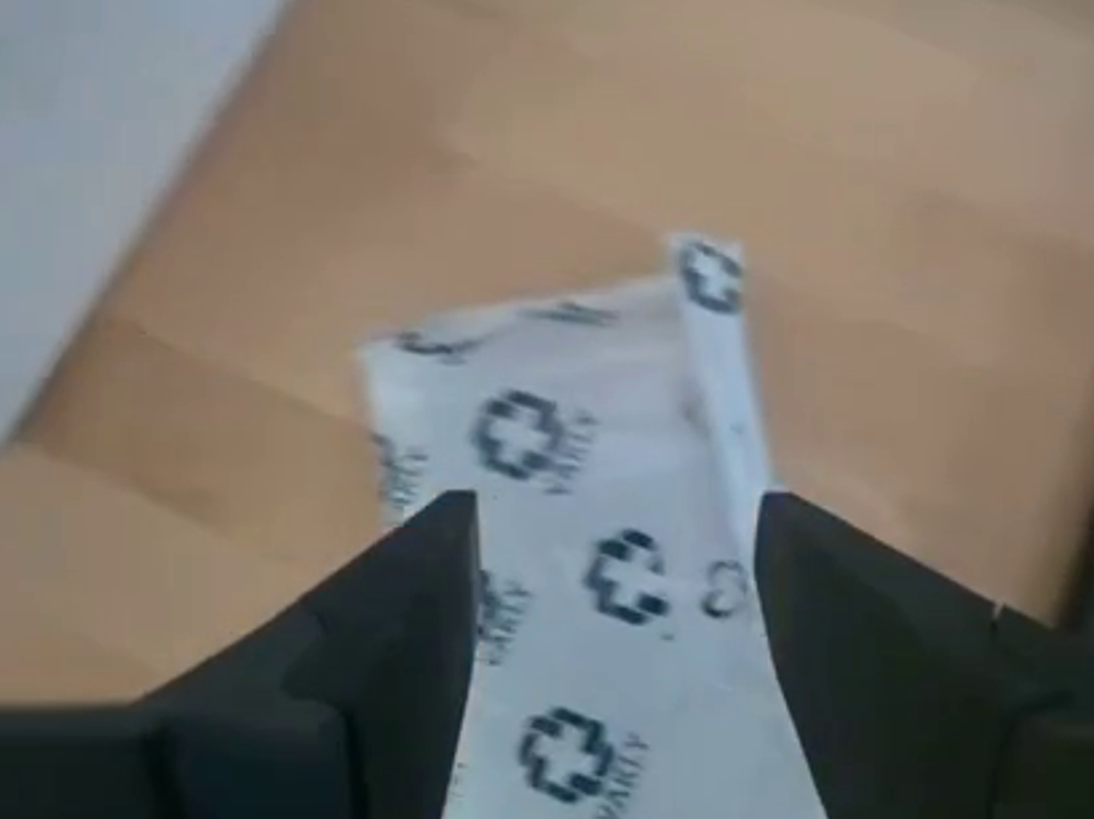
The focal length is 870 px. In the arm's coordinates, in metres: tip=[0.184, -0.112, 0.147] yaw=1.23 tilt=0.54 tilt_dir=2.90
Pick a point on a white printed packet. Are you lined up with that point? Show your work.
White printed packet: pixel (571, 402)
Where the gripper would land: (599, 540)
Offset right in the picture ≈ -0.008 m
Offset up in the picture ≈ 0.037 m
Picture right, in the arm's axes = (cos(yaw), sin(yaw)) = (cos(1.23), sin(1.23)) = (0.334, 0.942)
Picture up, in the arm's axes = (-sin(yaw), cos(yaw)) = (-0.942, 0.334)
Move = offset right × picture right + offset up × picture up = -0.008 × (0.334, 0.942) + 0.037 × (-0.942, 0.334) = (-0.038, 0.005) m
New position = tip + move = (0.184, -0.112) + (-0.038, 0.005) = (0.146, -0.107) m
Length of the move = √((-0.038)² + 0.005²) = 0.038 m
Lined up (within 0.02 m)? 0.038 ≥ 0.02, so no
